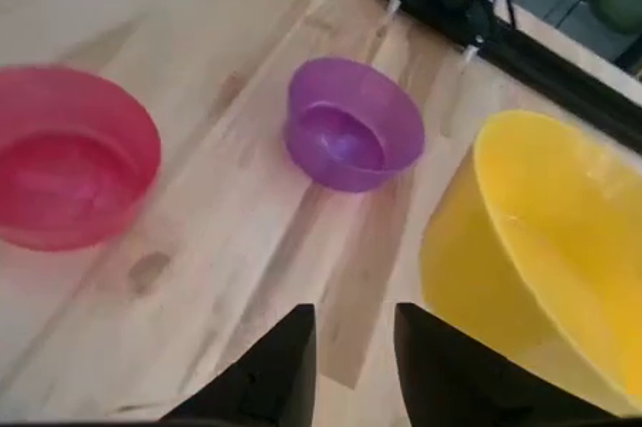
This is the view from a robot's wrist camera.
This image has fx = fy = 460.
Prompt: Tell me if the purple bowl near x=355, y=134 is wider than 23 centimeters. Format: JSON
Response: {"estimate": false}

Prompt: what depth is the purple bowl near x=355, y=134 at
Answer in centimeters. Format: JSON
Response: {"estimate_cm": 41}

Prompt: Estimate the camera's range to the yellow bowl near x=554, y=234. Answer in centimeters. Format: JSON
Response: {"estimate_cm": 20}

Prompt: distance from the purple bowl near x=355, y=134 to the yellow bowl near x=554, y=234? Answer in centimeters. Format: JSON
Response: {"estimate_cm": 25}

